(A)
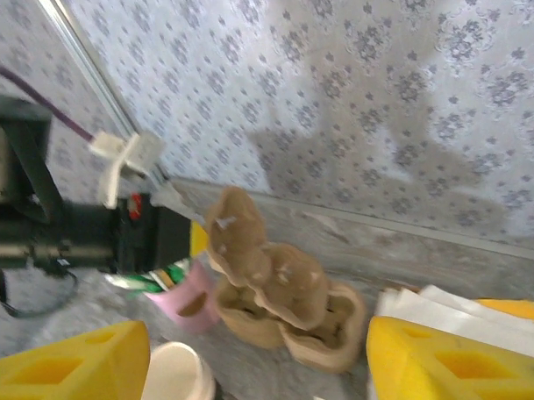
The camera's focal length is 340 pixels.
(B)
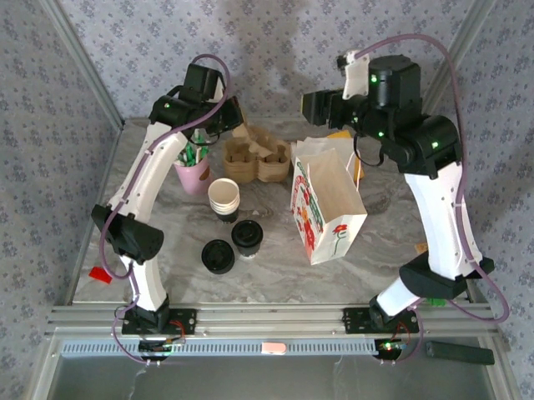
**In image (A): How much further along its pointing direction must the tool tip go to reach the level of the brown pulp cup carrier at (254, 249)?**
about 10.9 inches

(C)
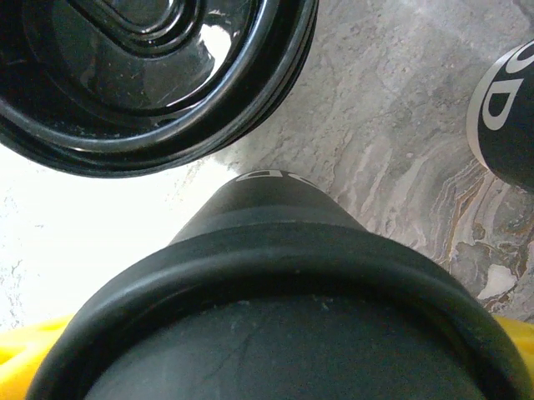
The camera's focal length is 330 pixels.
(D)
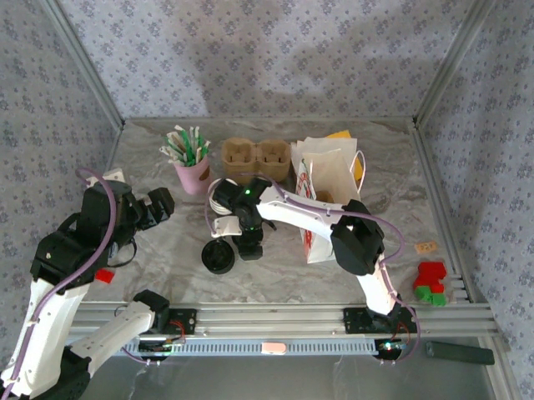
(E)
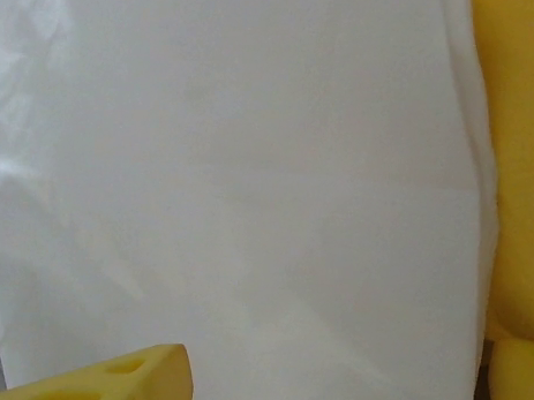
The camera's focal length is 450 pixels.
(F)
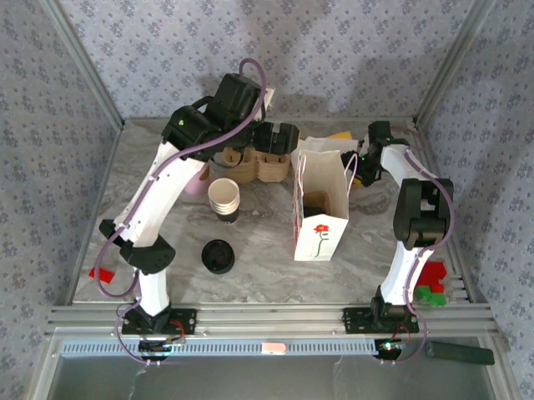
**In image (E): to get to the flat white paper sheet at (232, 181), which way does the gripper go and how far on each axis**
left by 1.2 inches; up by 0.8 inches; forward by 1.8 inches

